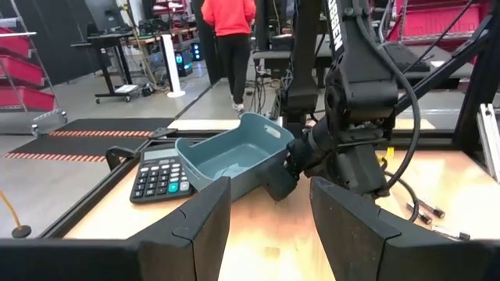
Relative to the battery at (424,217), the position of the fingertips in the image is higher.
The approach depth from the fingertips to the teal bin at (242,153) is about 42.0 cm.
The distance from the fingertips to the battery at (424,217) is 37.4 cm.
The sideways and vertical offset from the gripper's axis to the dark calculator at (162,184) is 18.3 cm left and 18.4 cm down.
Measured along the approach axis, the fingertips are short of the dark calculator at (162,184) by 32.9 cm.
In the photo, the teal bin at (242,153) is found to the left of the gripper.
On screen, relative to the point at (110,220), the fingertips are higher.
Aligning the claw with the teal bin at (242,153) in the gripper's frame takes 3.2 cm left and 15.6 cm down.
